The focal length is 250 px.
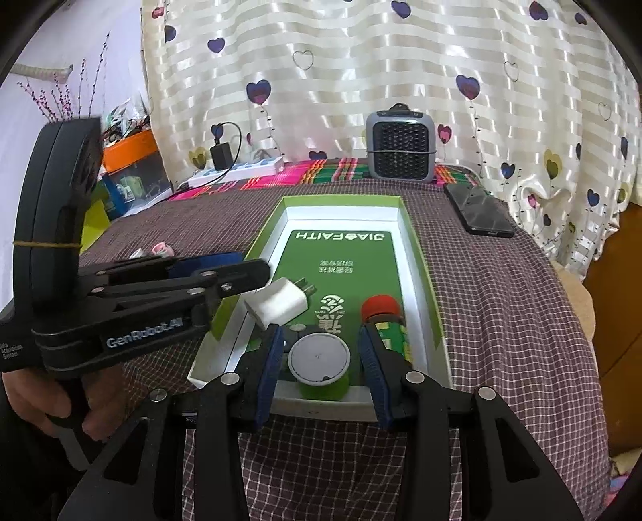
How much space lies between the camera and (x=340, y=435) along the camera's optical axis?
119 mm

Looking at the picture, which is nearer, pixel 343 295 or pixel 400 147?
pixel 343 295

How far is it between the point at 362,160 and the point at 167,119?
573 mm

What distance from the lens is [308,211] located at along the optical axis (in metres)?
0.30

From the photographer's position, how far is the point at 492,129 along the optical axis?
0.40m

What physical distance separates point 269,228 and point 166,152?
57.0cm

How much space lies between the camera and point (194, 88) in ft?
1.56

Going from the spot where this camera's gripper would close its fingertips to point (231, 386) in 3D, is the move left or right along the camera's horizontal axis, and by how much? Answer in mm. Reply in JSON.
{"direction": "left", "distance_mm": 30}

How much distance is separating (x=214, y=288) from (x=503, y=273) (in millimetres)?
254

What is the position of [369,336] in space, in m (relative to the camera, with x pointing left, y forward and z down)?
(-0.022, 0.104, 0.030)

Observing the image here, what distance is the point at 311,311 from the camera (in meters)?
0.20

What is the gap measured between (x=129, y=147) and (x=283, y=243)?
0.59 meters

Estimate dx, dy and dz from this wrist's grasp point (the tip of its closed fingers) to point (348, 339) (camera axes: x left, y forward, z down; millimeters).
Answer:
(-20, 42, 14)

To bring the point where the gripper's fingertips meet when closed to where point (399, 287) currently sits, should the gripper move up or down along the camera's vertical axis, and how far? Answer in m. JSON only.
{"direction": "up", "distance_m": 0.020}

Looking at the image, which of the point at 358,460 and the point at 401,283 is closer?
the point at 358,460

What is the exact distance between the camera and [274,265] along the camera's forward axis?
24.6 cm

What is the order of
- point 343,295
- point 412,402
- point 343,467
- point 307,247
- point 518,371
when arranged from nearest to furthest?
point 412,402 < point 343,467 < point 518,371 < point 343,295 < point 307,247

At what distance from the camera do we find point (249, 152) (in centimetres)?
58.9

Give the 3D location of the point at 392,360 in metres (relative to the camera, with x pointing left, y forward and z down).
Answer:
(-0.028, 0.088, 0.035)

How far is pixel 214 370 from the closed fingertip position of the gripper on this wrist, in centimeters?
8.0

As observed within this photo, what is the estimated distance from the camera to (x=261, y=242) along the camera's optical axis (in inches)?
9.29

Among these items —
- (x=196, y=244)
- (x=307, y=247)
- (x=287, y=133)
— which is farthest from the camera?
(x=287, y=133)

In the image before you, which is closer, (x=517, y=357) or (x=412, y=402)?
(x=412, y=402)

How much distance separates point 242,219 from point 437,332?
0.31 meters

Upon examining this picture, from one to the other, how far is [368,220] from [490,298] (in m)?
0.17

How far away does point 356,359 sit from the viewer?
158 millimetres

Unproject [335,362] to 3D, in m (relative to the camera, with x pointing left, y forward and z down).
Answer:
(-0.008, 0.123, 0.049)
